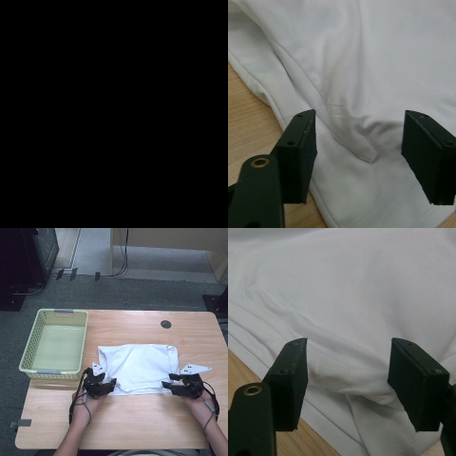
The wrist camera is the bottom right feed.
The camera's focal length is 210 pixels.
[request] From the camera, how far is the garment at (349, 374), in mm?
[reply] ~104 millimeters
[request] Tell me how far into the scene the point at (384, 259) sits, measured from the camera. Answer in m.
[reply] ~0.174 meters
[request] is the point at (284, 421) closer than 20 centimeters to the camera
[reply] yes
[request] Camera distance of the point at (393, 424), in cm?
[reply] ~9.4 centimeters
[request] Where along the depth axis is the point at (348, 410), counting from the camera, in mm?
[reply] ~117 millimeters
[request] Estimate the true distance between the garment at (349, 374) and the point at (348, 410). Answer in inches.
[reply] ~1.0 inches
